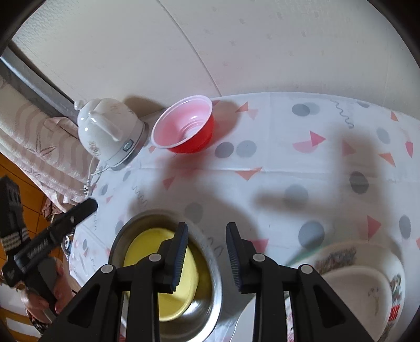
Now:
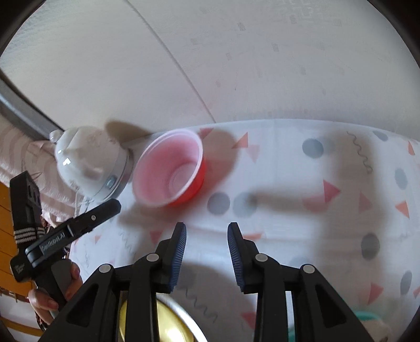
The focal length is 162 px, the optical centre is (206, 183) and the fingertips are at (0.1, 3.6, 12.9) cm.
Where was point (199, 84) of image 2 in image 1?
[209, 64]
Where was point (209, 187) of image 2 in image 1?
[216, 139]
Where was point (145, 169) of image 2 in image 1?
[162, 126]
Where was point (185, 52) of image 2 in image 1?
[200, 39]
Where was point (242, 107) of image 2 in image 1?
[244, 82]
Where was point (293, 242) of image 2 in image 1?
[287, 174]
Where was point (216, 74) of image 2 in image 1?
[224, 56]
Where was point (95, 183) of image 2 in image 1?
[114, 145]
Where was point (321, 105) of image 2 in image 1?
[309, 81]
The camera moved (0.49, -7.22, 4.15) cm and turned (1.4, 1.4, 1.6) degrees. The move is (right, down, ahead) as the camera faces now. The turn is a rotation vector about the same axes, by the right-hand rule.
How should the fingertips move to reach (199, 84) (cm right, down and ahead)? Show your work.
Same point in image 1: (209, 64)
Lens distortion: too large to triangulate
Depth ≈ 21.1 cm
Right of the camera ≈ -1.1 cm
Down from the camera ≈ -14.9 cm
From the fingertips = (right, down, depth) − fingertips = (-1.1, -14.9, 21.1) − (0.1, 3.6, 12.9) = (-1.2, -18.5, 8.2) cm
Would closing now pinch that exact spot? no
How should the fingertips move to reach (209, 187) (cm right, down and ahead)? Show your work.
Same point in image 1: (216, 139)
Lens distortion: small
Without the rotation = (216, 139) rotated by (-1.4, -1.4, -1.6) degrees = (211, 143)
Shift in y = 143 − 187 = -44 px
Pixels from centre = 143 − 183 = -40 px
Depth = (focal length × move down − pixels from centre × move ahead) ÷ shift = (162 × (-7.22) − (-40) × 4.15) ÷ (-44) = (-1169.64 − (-166)) ÷ (-44) = -1003.64 ÷ (-44) = 22.8 cm
Right of the camera = (x − centre x) × depth ÷ focal length = (209 − 206) × 22.8 ÷ 162 = 0.4 cm
Down from the camera = (y − centre y) × depth ÷ focal length = (187 − 183) × 22.8 ÷ 162 = 0.6 cm
From the fingertips = (right, down, depth) − fingertips = (0.4, 0.6, 22.8) − (0.1, 3.6, 12.9) = (0.3, -3.0, 9.9) cm
Would closing now pinch that exact spot? no
